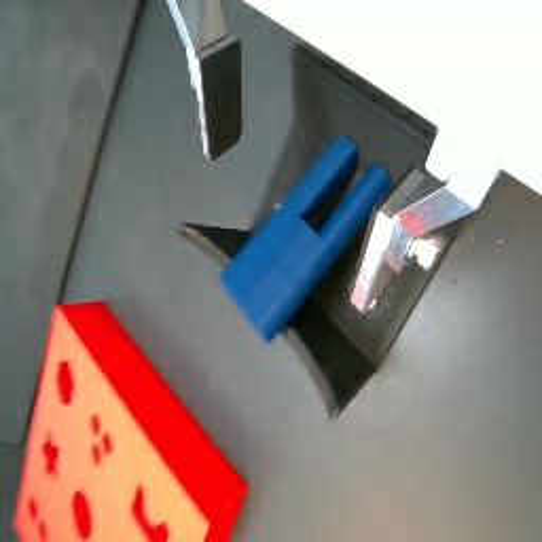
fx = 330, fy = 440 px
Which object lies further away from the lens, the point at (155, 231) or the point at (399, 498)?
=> the point at (155, 231)
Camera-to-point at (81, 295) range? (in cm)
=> 39.7 centimeters
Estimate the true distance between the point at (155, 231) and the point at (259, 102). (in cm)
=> 14.0 centimeters
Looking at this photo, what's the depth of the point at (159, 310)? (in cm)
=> 32.3 centimeters
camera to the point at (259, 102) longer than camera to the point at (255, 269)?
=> yes
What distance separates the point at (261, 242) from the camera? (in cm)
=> 18.5 centimeters
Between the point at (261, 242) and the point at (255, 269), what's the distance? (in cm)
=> 1.3 centimeters
